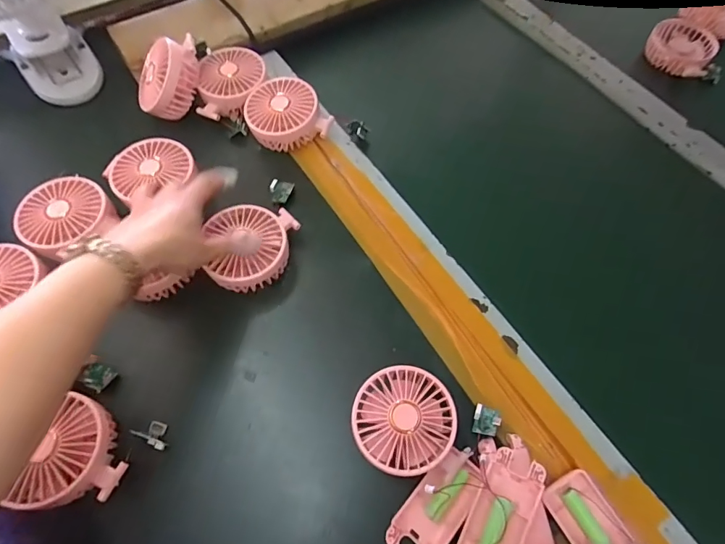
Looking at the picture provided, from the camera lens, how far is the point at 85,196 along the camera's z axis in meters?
0.467

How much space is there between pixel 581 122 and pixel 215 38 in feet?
1.815

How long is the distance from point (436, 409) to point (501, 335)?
10.5 cm

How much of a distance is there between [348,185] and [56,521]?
0.422 meters

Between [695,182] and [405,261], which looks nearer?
[405,261]

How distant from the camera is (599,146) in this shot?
2.172ft

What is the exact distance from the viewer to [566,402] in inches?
16.03

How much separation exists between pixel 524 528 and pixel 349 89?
2.537ft

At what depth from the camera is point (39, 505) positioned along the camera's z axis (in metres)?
0.337

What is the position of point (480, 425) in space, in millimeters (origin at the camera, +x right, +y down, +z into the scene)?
(107, 139, 392)

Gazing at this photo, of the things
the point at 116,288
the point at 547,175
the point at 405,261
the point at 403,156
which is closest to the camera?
the point at 116,288

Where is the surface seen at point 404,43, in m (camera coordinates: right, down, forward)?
(0.077, -0.417, 0.798)

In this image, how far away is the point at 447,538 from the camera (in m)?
0.354

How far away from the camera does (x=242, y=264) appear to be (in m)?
0.435

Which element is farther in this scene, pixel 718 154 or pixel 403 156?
pixel 403 156

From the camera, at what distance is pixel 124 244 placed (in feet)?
1.041

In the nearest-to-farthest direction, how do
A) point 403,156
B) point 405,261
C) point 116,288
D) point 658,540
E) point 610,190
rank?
point 116,288 → point 658,540 → point 405,261 → point 610,190 → point 403,156

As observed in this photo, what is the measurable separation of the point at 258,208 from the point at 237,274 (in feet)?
0.251

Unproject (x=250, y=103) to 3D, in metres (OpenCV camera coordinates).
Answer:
(-0.133, -0.201, 0.529)

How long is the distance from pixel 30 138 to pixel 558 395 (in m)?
0.695

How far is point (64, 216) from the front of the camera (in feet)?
1.494

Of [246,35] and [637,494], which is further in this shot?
[246,35]

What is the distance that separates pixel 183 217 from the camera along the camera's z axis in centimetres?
37.1
